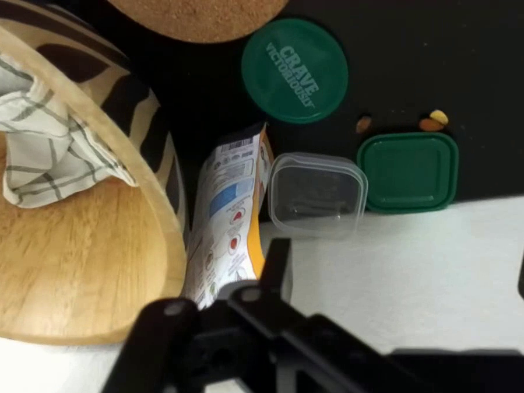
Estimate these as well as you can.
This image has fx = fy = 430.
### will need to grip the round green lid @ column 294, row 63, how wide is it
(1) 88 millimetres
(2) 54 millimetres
1

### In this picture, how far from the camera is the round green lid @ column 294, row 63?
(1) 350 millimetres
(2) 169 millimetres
1

